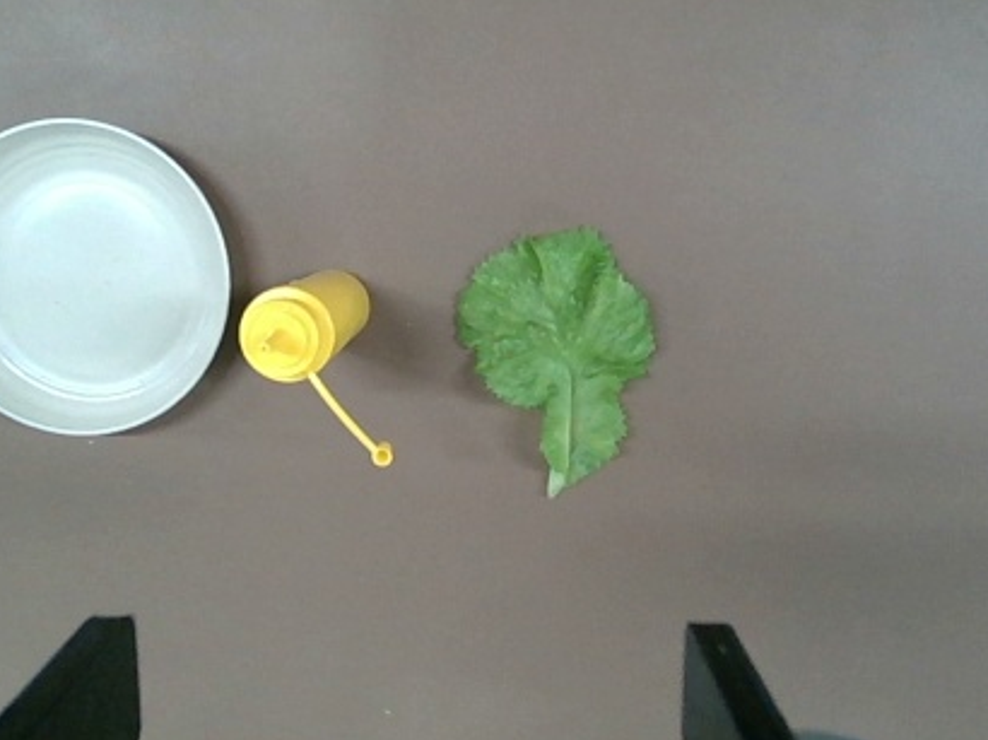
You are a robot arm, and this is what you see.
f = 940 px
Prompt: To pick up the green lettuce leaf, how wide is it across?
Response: approximately 4.3 inches

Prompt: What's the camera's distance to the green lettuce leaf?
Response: approximately 23.0 inches

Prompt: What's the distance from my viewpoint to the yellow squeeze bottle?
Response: approximately 17.7 inches

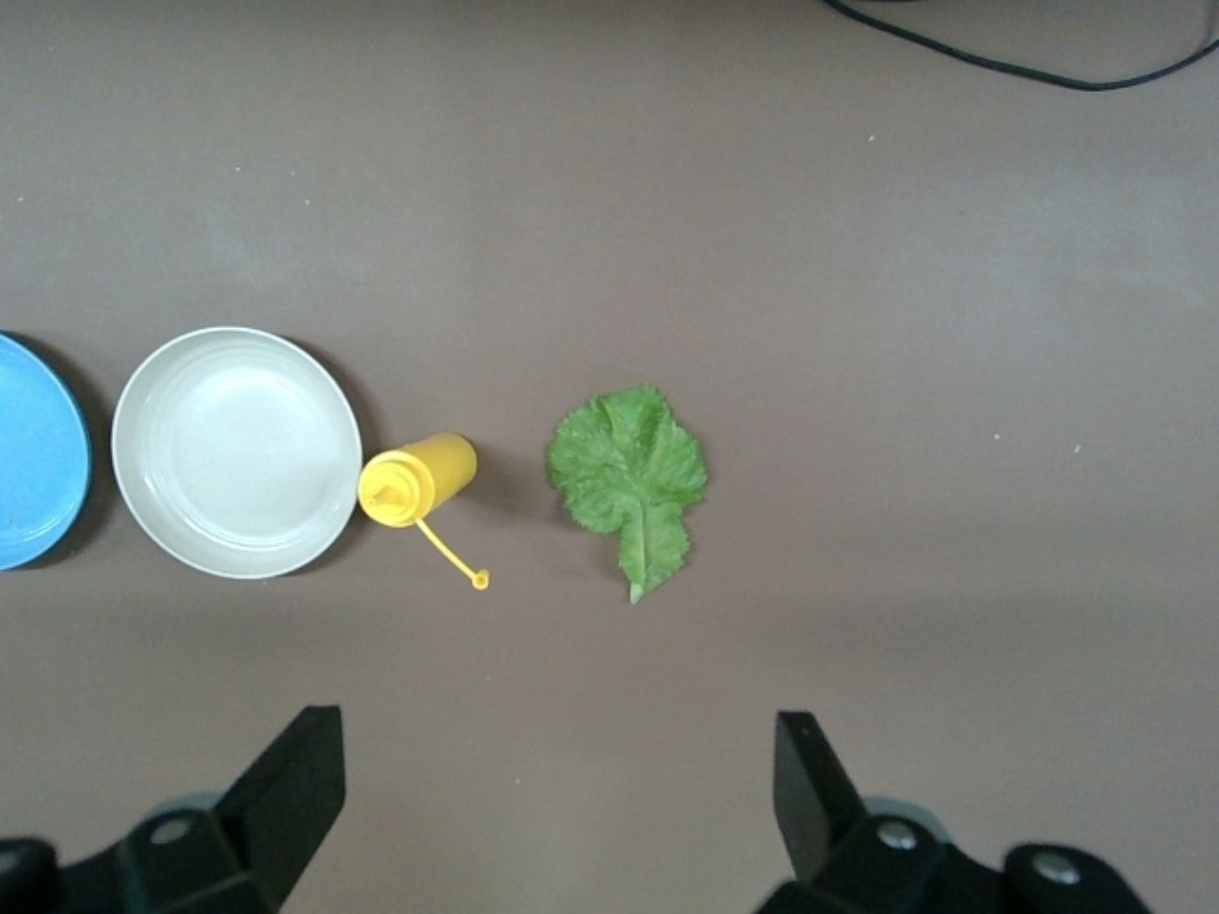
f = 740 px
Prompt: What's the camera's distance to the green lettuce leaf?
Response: approximately 22.5 inches

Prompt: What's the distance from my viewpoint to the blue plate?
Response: approximately 23.1 inches

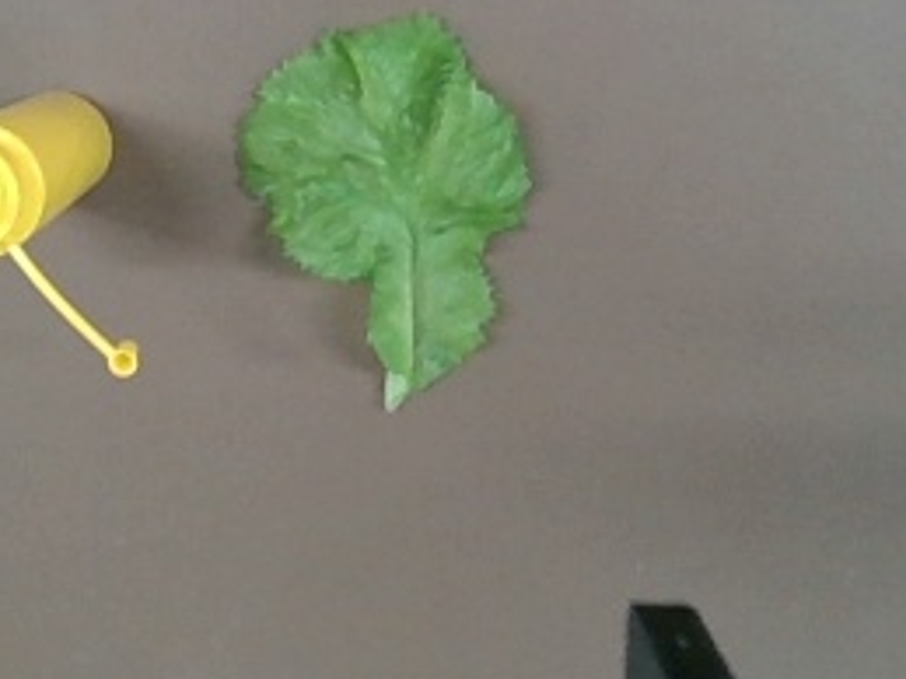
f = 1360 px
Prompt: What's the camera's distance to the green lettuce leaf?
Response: approximately 22.8 inches

